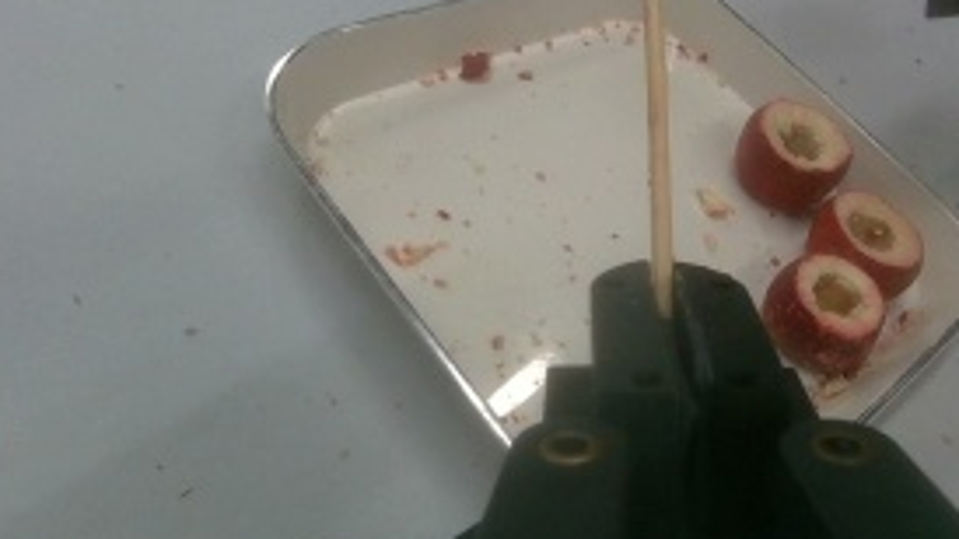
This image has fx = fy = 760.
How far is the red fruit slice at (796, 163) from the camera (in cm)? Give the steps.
True size ≈ 2.9 cm
Opposite edges: (750, 117), (824, 191)
Size in pixels = sqrt((824 - 750)^2 + (191 - 117)^2) = 105 px
Distance from the camera = focal length * true size / size in pixels = 760 * 2.9 / 105 = 21.0 cm
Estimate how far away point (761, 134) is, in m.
0.205
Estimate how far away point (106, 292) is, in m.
0.150
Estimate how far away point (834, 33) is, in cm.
29.0
